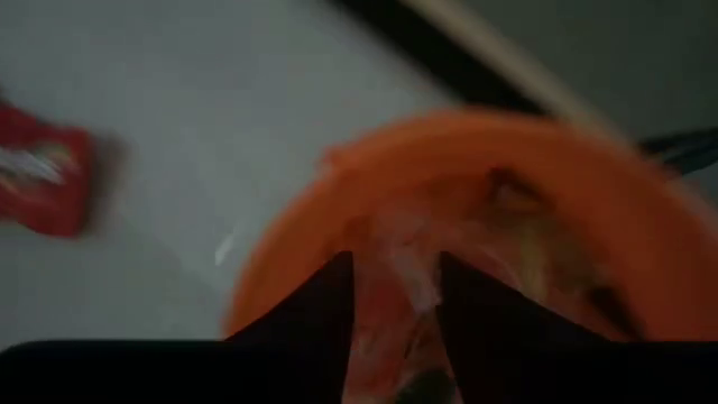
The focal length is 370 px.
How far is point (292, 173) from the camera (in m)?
0.209
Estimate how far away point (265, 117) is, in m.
0.209
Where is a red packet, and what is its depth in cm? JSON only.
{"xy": [46, 152], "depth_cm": 19.0}
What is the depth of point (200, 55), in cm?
20.8
